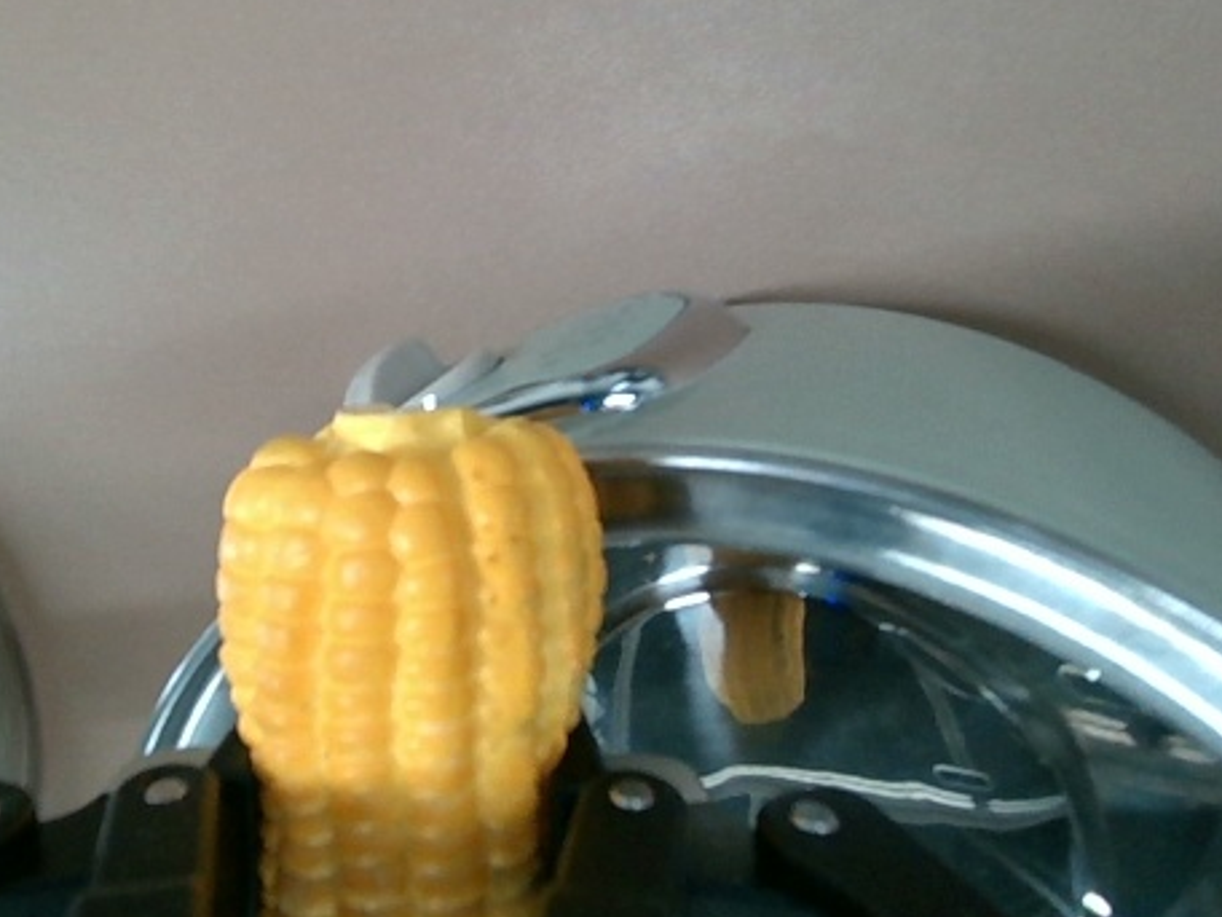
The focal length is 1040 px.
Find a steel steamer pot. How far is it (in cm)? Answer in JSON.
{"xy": [1078, 652], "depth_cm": 13.8}
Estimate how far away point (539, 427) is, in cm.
13.6
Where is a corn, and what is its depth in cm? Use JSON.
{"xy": [414, 569], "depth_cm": 12.4}
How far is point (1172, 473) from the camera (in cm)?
18.8
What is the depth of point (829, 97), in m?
0.255
